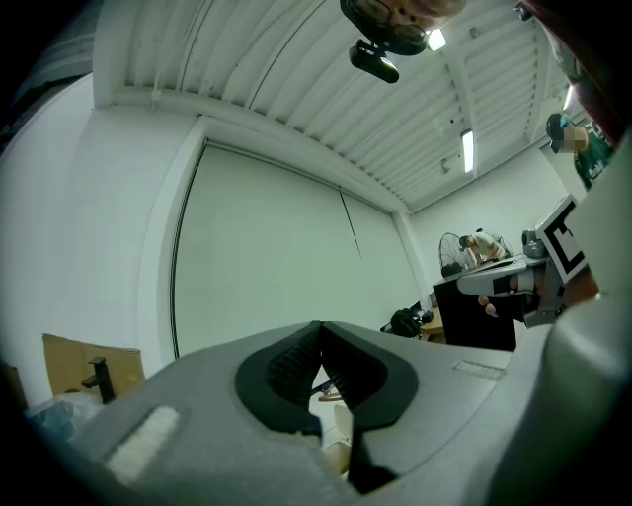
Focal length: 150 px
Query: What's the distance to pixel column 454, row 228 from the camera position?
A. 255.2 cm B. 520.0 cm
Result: A. 255.2 cm
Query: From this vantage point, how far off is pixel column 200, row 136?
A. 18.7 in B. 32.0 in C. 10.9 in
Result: B. 32.0 in
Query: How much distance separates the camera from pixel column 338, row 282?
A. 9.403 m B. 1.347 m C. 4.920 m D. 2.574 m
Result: B. 1.347 m
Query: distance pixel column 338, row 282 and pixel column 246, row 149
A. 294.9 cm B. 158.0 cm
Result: B. 158.0 cm
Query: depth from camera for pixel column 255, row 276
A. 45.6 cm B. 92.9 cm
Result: B. 92.9 cm
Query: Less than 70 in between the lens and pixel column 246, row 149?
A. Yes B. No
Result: A. Yes
